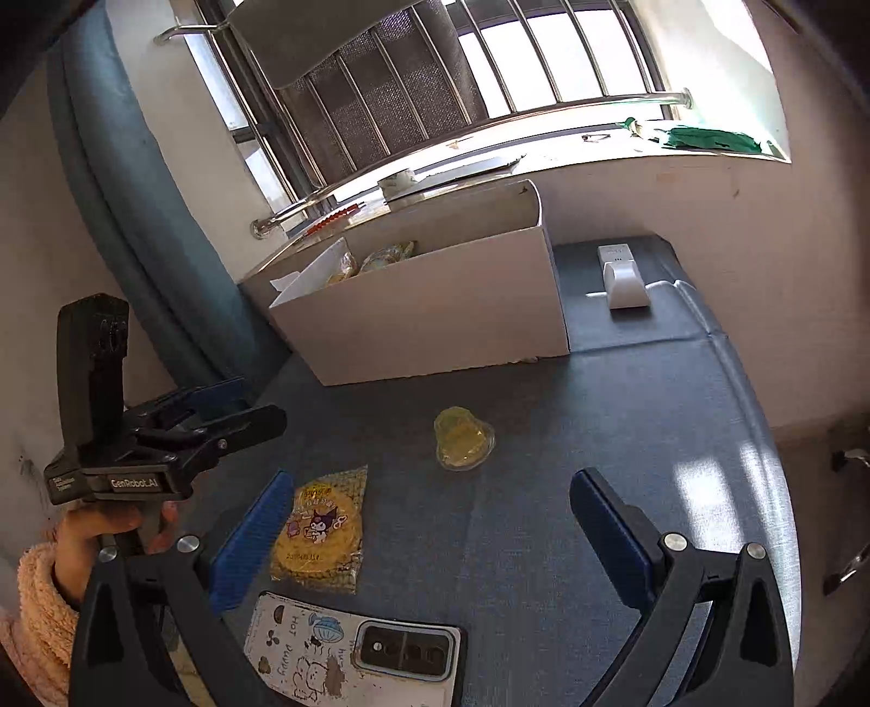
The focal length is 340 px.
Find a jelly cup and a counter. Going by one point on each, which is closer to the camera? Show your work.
Jelly cup: pixel (464, 439), depth ≈ 24.0 cm
Counter: pixel (626, 435), depth ≈ 19.9 cm
Comparison: 19.9 < 24.0
Closer: counter
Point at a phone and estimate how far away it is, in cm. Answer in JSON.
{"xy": [348, 647], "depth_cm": 14.8}
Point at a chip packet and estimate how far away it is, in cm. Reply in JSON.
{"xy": [321, 531], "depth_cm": 21.7}
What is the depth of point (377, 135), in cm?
78.8
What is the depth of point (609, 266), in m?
0.316
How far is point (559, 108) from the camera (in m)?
0.589
